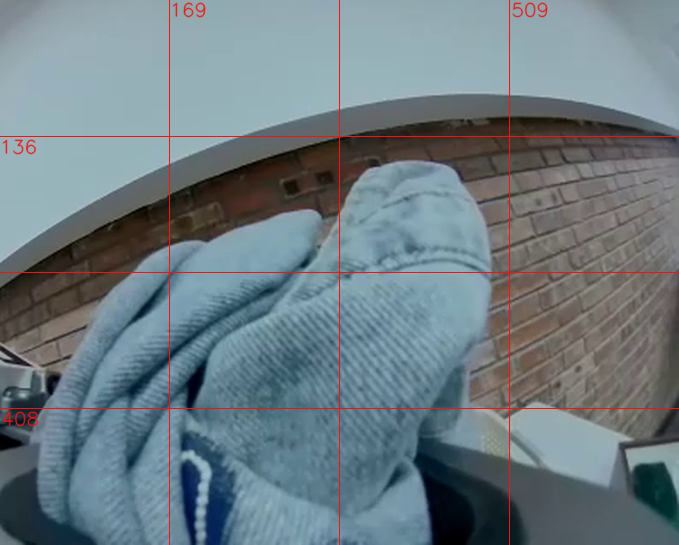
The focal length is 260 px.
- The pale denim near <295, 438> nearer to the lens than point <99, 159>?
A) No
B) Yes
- B) Yes
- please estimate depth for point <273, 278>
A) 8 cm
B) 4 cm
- A) 8 cm
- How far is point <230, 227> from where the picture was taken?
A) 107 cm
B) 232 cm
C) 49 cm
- C) 49 cm
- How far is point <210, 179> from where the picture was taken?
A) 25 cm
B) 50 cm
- B) 50 cm
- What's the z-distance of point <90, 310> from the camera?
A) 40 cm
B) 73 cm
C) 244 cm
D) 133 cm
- A) 40 cm
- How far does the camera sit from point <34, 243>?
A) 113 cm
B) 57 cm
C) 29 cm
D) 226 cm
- C) 29 cm
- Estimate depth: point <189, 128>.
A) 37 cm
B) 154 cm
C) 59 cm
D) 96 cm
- A) 37 cm
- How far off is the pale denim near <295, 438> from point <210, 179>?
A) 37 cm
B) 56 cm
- B) 56 cm
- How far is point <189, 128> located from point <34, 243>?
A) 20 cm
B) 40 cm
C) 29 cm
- B) 40 cm
